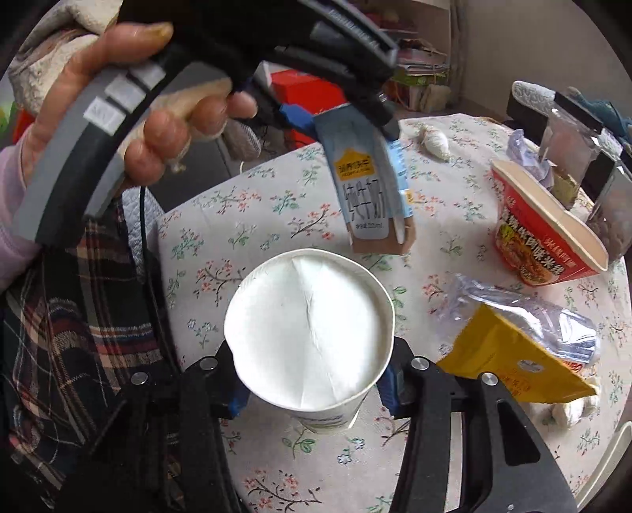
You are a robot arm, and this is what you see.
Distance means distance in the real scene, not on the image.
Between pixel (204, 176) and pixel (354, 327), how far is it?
38.6 cm

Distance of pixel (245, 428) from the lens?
15.1 cm

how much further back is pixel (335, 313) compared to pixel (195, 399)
2.7 cm

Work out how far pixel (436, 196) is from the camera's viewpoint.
26.9 cm

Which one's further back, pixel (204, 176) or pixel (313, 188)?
pixel (204, 176)

